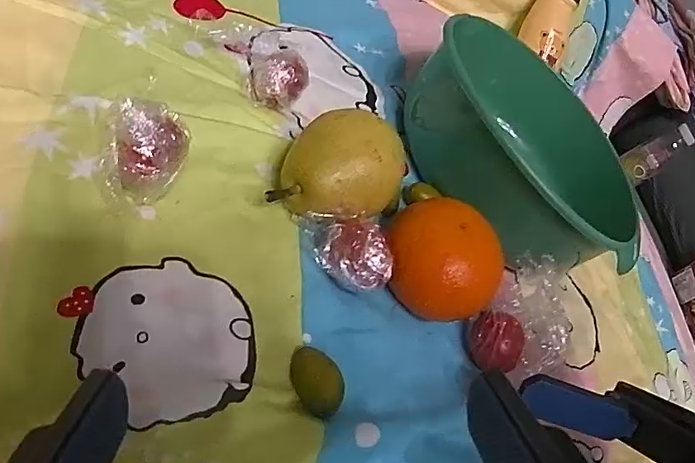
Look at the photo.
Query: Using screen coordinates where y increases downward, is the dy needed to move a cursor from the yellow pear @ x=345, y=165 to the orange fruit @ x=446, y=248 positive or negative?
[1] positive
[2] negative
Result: 1
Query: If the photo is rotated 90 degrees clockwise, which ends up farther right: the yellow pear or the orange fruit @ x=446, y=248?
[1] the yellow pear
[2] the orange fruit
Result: 1
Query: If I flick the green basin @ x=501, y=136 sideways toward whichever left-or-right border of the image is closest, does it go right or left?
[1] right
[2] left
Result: 1
